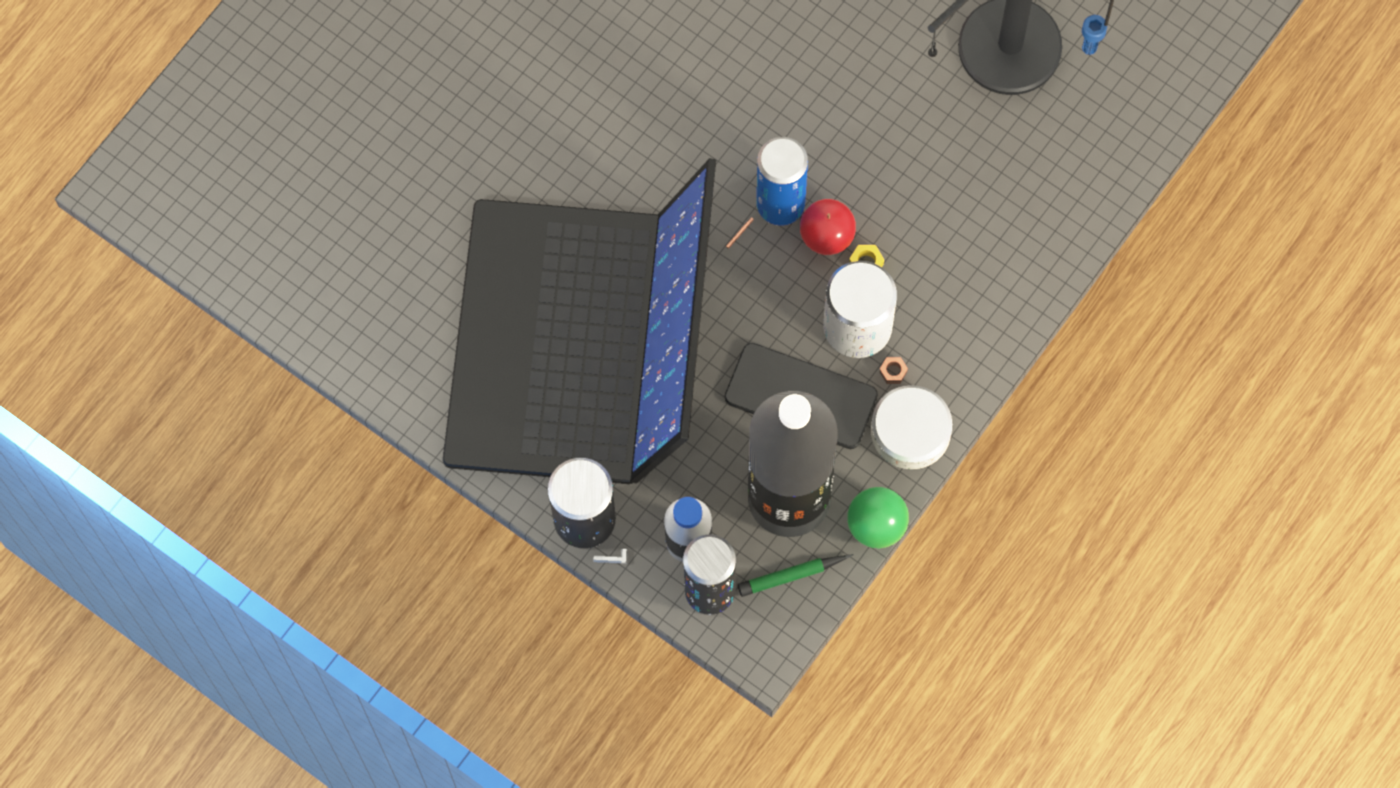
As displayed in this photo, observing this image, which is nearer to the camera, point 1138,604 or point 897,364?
point 897,364

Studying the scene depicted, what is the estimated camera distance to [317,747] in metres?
3.877

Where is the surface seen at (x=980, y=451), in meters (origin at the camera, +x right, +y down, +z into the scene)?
(0.355, 0.073, 4.315)

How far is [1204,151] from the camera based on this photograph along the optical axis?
443.7cm

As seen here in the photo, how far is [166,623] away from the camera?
149.91 inches

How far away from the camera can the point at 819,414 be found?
3367 millimetres

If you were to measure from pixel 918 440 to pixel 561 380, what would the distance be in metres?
0.387

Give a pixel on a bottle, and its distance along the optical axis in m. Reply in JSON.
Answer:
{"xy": [791, 463], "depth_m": 3.371}

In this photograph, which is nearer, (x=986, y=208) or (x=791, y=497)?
(x=791, y=497)

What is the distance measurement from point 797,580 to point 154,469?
1080mm

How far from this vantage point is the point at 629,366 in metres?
3.649

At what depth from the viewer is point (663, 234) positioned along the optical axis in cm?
366.1

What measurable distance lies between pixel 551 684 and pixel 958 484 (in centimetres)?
57.1

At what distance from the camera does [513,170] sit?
3732 millimetres

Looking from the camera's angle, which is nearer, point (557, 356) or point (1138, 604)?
point (557, 356)

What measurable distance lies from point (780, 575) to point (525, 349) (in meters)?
0.370

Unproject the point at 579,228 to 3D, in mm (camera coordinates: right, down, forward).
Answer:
(-131, -179, 3697)

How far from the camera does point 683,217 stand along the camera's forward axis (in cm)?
359.1
